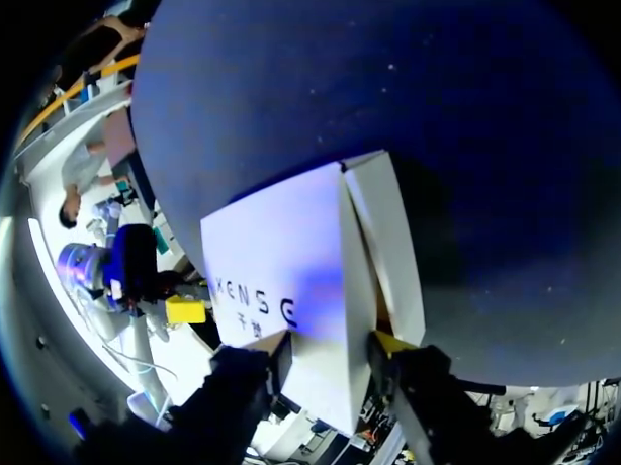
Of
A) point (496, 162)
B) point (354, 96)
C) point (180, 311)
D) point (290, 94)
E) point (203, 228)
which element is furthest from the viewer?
point (203, 228)

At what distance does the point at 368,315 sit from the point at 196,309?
0.552ft

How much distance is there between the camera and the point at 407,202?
10.4 centimetres

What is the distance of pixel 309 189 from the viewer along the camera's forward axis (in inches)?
3.55

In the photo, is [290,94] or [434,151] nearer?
[434,151]

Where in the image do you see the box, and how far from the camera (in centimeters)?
(293, 266), 10.2 centimeters

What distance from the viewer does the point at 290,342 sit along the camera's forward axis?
10.9 cm

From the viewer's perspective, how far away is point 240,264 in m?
0.146

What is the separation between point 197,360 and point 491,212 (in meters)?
3.654

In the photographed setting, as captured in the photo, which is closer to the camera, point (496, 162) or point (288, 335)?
point (496, 162)

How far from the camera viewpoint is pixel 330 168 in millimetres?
82

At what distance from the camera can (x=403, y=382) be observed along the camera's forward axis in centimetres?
5.9

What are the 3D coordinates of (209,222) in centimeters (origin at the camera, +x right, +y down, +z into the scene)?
(-10.1, -1.1, 19.5)

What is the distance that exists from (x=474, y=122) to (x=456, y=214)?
0.048 meters

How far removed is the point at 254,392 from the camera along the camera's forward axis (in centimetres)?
5.5

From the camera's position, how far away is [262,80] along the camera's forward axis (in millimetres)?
116

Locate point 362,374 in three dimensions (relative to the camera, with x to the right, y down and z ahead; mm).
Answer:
(28, 78, 96)

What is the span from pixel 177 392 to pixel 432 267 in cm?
382.3
